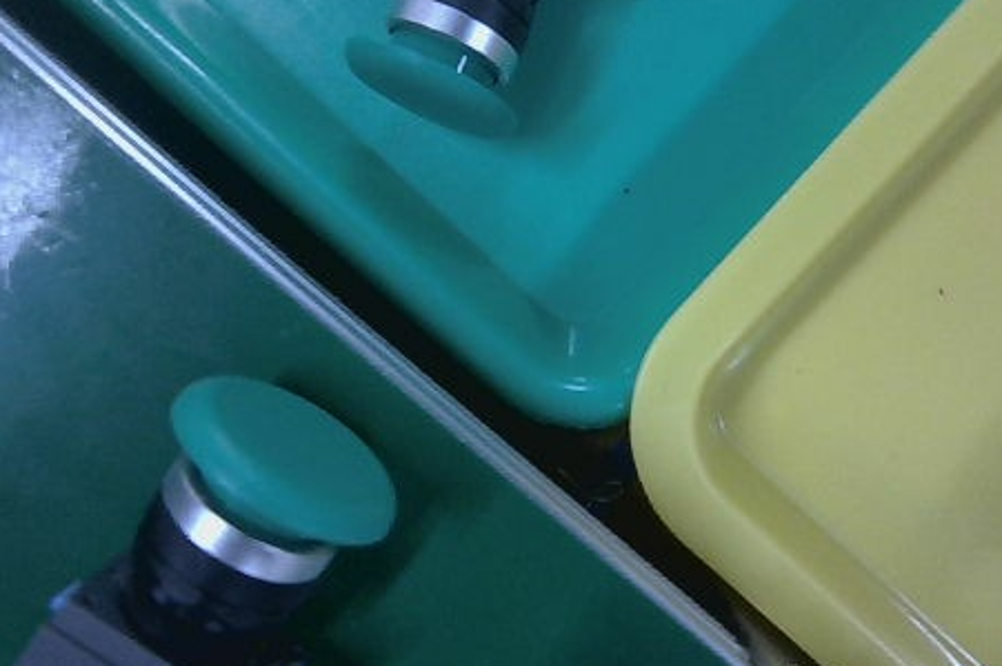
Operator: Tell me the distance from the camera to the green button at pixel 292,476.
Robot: Approx. 165 mm.
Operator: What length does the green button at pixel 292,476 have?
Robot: Approx. 40 mm.
